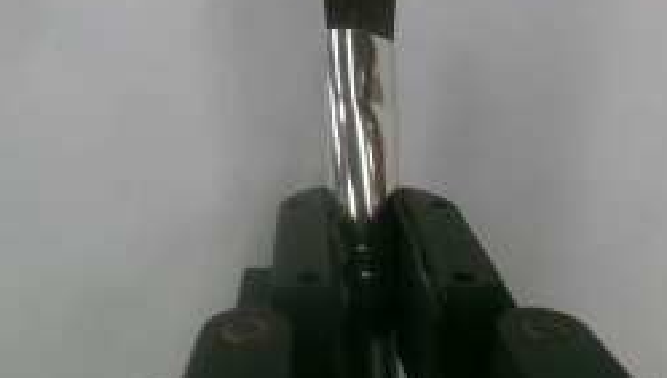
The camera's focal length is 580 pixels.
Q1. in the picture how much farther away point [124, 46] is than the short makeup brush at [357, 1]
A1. Approx. 2.9 centimeters

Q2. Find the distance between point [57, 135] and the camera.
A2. Approx. 11.2 centimeters

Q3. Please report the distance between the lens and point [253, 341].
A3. Approx. 6.5 centimeters

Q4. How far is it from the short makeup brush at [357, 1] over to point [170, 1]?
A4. Approx. 4.9 centimeters

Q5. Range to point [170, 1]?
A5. Approx. 11.8 centimeters

